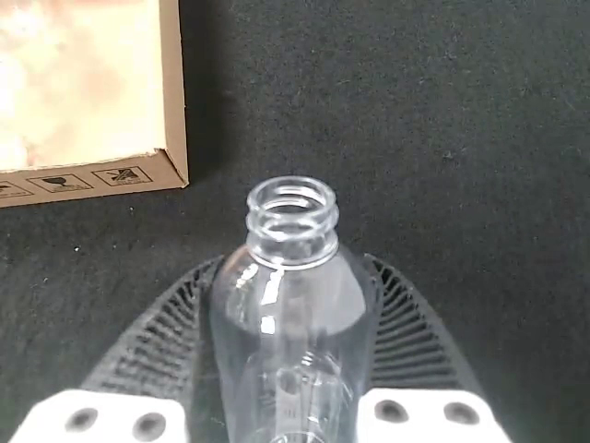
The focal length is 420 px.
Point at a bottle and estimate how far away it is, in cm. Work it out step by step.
Position in the image: (293, 299)
Endpoints: (210, 309), (374, 309)
Size in pixels = 374 - 210 = 164 px
Physical size ≈ 5.0 cm
Distance from the camera = focal length * physical size / size in pixels = 420 * 5.0 / 164 = 12.8 cm
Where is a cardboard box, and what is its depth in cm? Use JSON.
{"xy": [93, 91], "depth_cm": 25.8}
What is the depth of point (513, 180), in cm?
23.9
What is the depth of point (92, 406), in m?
0.089
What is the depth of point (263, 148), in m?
0.247
